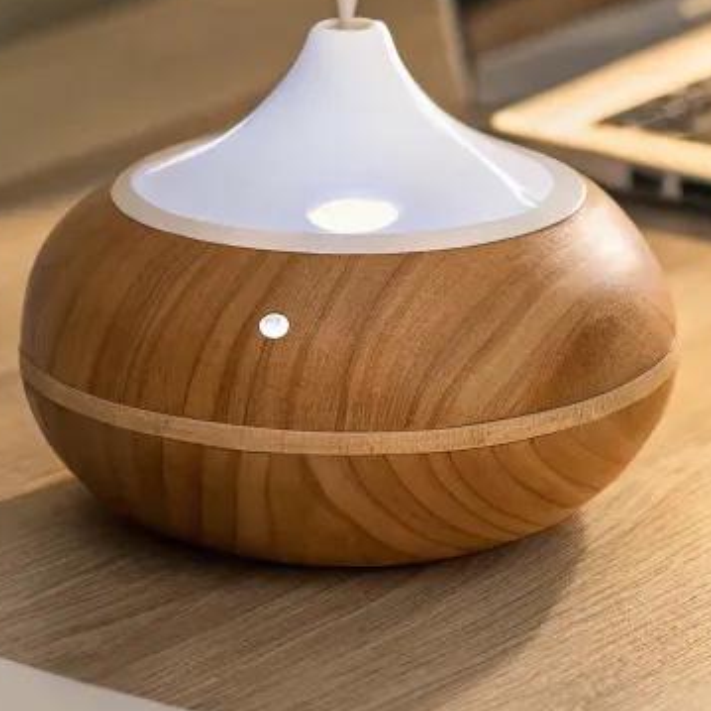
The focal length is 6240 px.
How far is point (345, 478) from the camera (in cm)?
159.3
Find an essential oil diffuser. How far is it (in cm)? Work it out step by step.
Location: (349, 329)
Edge pixels: (20, 329), (672, 329)
Size in pixels = 672 - 20 = 652 px
Physical size ≈ 16.8 cm
Depth = focal length * physical size / size in pixels = 6240 * 16.8 / 652 = 160.8 cm
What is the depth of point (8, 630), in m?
1.60
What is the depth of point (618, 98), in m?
1.92
